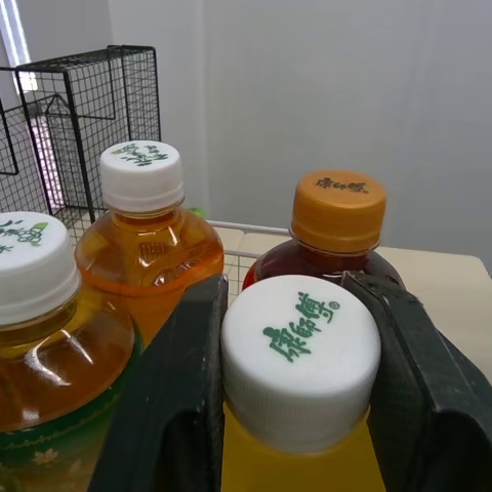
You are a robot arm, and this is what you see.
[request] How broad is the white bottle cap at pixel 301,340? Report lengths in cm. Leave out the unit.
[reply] 2.8
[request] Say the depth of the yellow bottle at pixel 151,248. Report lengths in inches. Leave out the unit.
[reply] 6.2
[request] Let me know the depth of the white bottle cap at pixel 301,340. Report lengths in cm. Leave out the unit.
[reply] 7.5
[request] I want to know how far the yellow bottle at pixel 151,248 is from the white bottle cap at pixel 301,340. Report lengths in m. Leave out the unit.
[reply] 0.096
